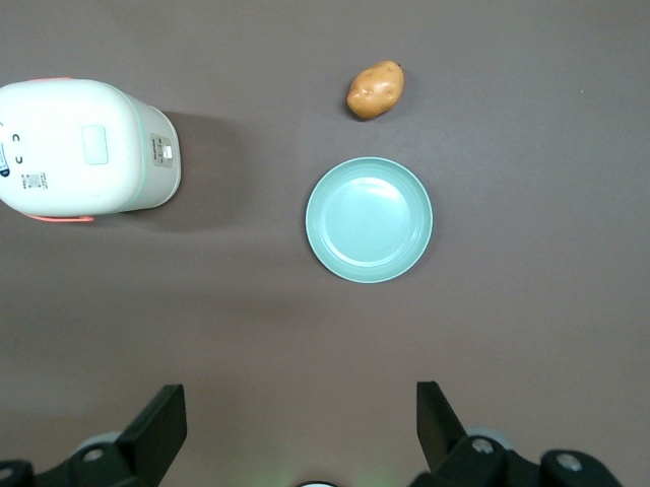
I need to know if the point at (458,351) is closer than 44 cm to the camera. nope
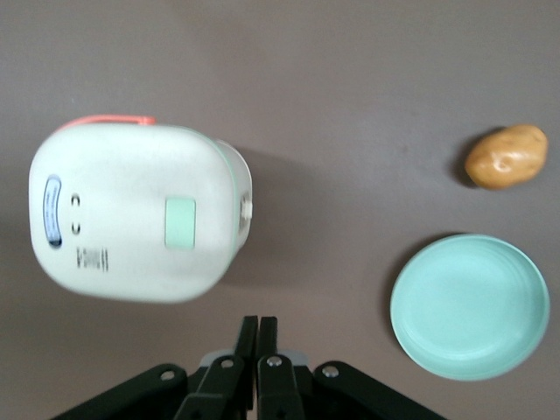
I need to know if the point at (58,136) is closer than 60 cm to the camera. yep
